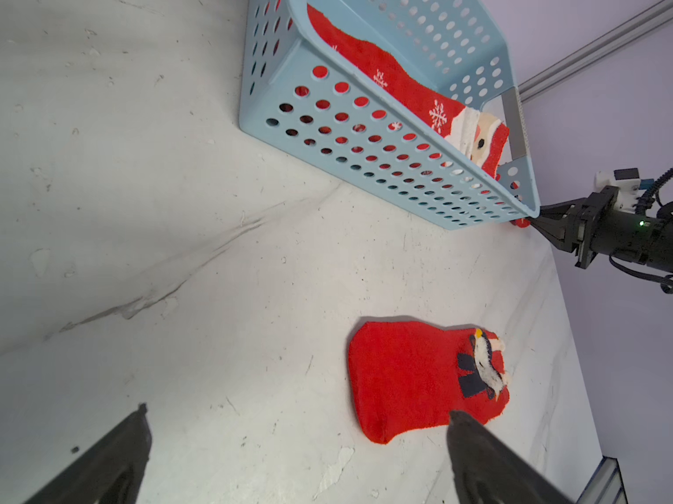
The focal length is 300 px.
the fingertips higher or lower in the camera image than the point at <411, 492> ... higher
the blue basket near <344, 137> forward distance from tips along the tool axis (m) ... 0.151
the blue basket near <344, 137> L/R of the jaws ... right
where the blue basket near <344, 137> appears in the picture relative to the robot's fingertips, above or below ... above
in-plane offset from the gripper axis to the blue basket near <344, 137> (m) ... 0.028 right, 0.067 up
